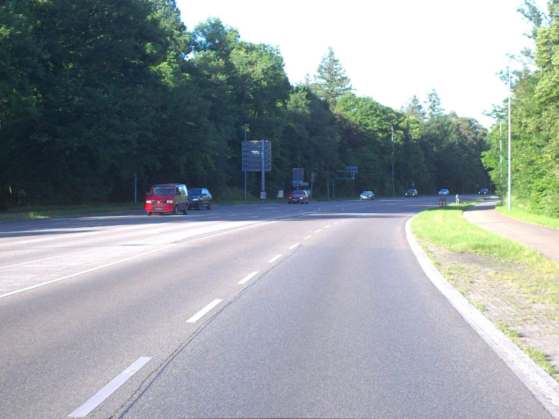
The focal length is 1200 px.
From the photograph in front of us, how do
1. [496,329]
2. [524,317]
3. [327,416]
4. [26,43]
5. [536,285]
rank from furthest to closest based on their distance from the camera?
[26,43]
[536,285]
[524,317]
[496,329]
[327,416]

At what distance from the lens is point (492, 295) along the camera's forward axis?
19.2 meters

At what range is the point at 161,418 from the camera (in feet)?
27.3

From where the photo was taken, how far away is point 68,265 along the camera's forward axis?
81.5 feet

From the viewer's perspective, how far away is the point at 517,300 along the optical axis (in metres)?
18.3

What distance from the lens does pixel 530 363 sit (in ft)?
37.7

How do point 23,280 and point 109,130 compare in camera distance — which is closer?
point 23,280

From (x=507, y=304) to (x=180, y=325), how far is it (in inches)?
225

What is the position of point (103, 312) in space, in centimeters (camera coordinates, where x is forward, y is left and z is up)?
(1534, 226, -132)

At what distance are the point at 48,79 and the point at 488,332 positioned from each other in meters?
64.4

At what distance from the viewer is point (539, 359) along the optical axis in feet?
38.1

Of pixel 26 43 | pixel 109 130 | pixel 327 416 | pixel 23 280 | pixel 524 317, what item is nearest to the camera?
pixel 327 416

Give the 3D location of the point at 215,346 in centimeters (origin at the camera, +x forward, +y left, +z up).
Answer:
(1227, 66, -140)

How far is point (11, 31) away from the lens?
61.5m

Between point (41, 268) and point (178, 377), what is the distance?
13835 millimetres

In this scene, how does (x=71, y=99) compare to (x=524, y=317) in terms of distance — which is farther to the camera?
(x=71, y=99)

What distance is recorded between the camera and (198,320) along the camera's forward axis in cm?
1467

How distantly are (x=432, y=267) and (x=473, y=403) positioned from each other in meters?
16.7

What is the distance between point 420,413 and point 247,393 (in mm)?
1456

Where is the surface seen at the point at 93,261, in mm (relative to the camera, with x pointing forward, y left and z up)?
(26070, 4051, -1124)

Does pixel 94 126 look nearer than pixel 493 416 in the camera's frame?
No

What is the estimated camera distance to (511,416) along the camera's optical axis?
28.7ft

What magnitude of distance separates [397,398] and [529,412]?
1034 mm
